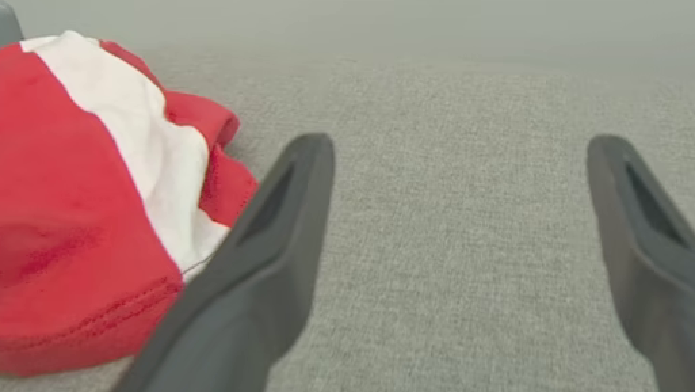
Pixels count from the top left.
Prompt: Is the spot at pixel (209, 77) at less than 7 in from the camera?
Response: No.

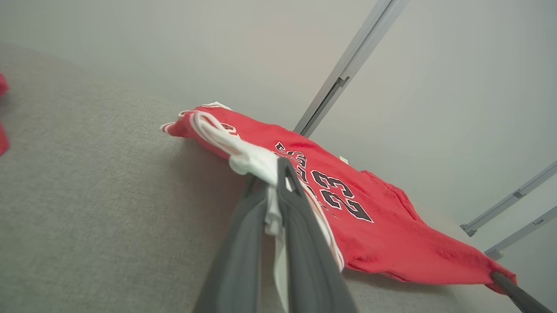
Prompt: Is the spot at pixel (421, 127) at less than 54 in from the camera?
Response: Yes.

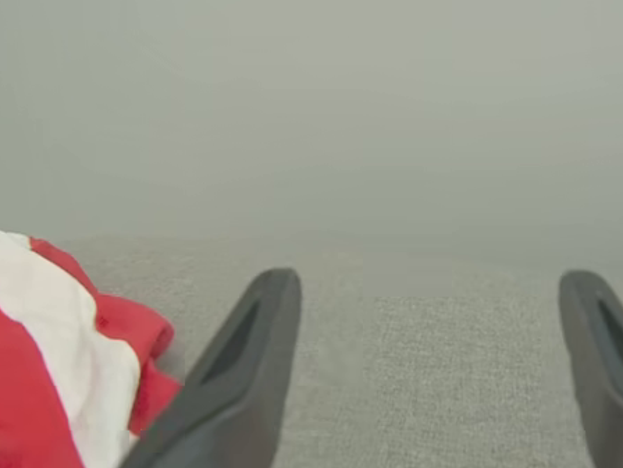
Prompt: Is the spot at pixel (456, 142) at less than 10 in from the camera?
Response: No.

